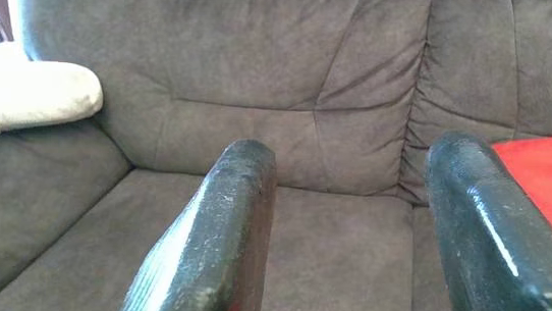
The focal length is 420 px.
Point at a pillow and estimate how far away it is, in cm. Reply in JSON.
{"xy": [35, 93], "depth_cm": 56.9}
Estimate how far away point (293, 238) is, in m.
0.55
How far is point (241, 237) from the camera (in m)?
0.06
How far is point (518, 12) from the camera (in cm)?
54.9
